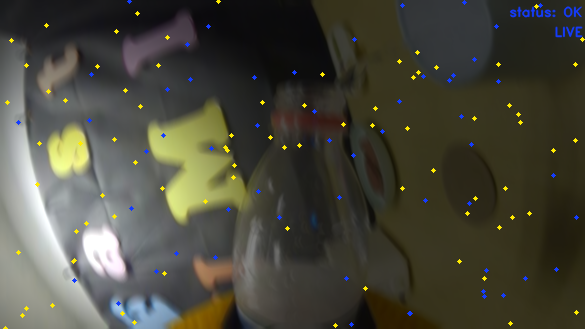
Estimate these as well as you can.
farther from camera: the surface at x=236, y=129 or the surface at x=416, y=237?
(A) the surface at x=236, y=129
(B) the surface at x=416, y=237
A
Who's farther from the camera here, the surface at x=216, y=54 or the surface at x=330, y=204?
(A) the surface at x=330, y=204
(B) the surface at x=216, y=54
B
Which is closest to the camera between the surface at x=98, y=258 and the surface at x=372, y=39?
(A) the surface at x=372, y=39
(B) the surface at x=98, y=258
A
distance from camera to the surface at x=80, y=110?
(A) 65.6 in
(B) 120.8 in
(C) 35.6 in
C
